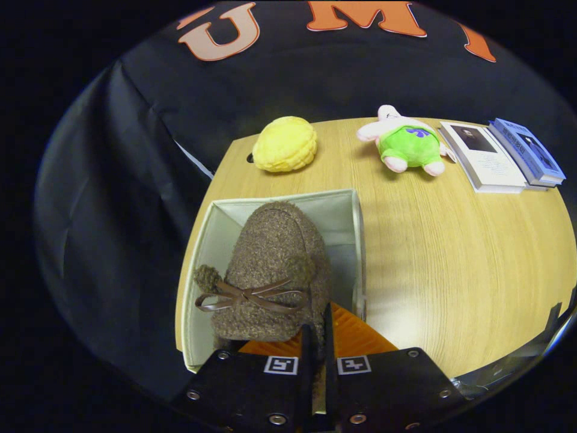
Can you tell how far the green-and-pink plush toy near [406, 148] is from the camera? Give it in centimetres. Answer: It's 29.0 centimetres away.
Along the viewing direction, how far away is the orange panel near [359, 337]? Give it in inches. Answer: The depth is 3.2 inches.
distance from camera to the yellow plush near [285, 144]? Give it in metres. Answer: Looks like 0.397 metres.
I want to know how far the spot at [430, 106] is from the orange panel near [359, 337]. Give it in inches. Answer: My estimate is 29.4 inches.
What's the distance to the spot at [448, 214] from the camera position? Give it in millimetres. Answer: Its depth is about 282 millimetres.
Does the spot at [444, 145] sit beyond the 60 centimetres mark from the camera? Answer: no
